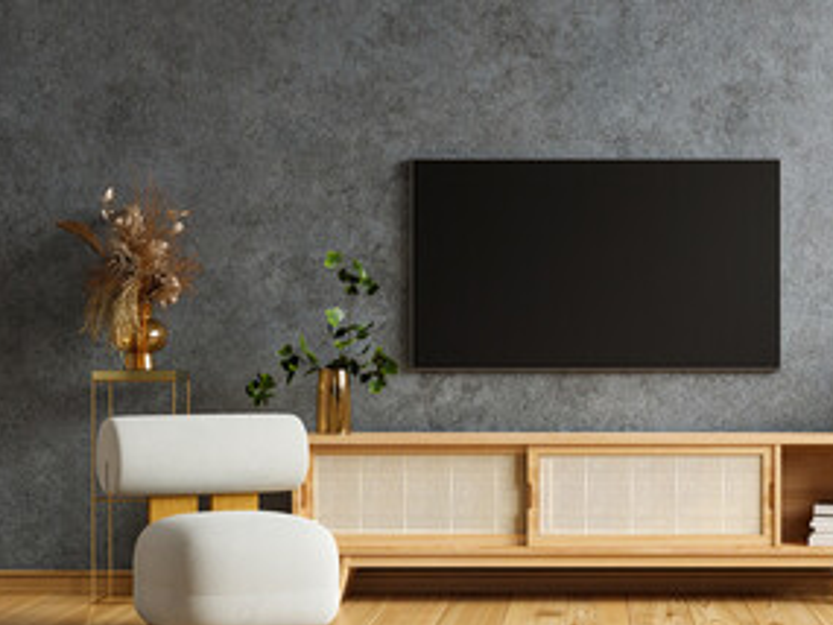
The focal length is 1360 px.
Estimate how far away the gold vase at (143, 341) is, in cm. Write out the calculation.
Edges: (152, 312), (123, 369)
Actual size ≈ 23.4 cm
Size in the image = √((152 - 123)² + (369 - 312)²) = 64 px
Depth = focal length · actual size / size in the image = 1360 · 23.4 / 64 = 497.2 cm
